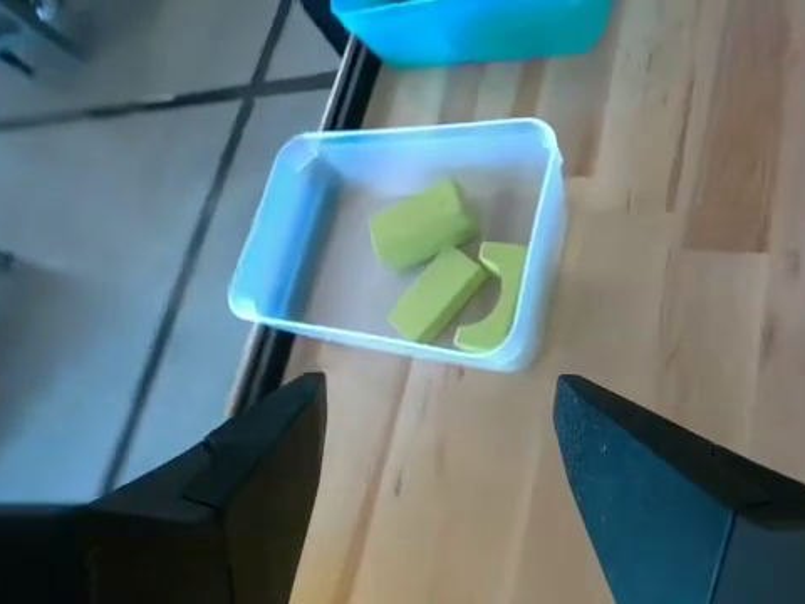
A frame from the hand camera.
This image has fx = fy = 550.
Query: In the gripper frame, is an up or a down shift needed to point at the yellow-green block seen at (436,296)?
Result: Down.
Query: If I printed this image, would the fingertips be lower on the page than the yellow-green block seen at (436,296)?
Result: Yes.
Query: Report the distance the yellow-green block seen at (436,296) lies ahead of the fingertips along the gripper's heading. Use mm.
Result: 208 mm.
